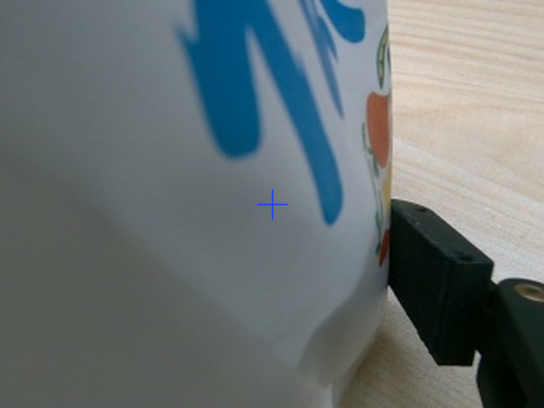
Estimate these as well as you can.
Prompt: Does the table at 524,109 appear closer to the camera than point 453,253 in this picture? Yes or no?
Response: no

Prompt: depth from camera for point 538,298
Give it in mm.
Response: around 68 mm

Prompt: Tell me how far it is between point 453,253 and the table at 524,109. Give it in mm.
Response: around 112 mm

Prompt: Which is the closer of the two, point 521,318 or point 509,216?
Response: point 521,318

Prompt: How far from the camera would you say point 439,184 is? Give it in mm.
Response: around 142 mm

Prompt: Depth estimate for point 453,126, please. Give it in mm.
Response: around 154 mm

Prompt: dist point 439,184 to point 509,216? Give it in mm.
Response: around 26 mm

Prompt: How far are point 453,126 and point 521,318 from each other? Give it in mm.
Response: around 111 mm

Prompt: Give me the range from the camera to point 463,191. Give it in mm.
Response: around 138 mm

